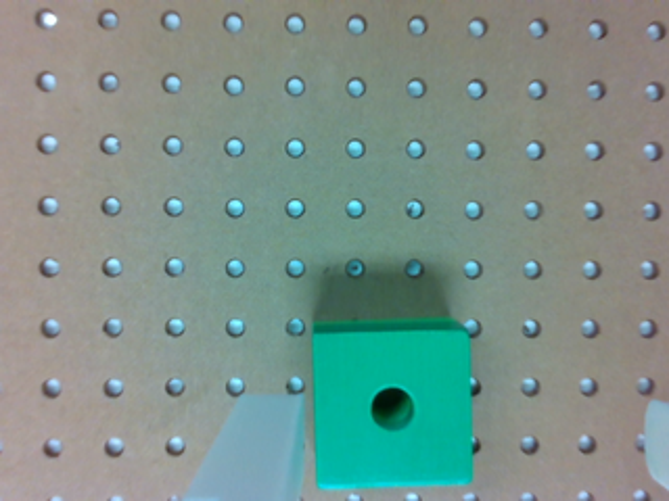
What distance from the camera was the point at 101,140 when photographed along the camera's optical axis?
0.27 m

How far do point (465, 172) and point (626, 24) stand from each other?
0.09m

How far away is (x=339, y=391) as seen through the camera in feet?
0.80

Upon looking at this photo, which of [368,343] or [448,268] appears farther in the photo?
[448,268]

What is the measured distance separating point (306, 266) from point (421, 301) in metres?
0.05

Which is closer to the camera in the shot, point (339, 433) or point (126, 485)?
point (339, 433)

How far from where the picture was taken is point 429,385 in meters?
0.24

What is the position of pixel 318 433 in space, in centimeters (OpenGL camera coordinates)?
(-0.7, -7.0, -24.4)

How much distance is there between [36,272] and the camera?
26.7 centimetres

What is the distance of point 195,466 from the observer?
0.27 meters

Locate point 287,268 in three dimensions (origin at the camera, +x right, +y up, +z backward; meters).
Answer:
(-0.021, -0.008, -0.271)

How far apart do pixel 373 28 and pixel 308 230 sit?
8.8cm

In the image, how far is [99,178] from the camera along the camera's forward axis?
266 mm

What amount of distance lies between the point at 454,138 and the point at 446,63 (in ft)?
0.10

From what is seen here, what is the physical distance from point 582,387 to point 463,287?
68 millimetres

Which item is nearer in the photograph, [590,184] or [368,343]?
[368,343]

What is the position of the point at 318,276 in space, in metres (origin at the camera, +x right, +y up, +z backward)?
(-0.007, -0.012, -0.271)

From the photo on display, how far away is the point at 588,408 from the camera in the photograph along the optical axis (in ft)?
0.92

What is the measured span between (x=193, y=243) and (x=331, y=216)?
0.06 m

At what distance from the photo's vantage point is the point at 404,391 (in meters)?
0.25

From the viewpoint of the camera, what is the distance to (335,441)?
24.4 centimetres
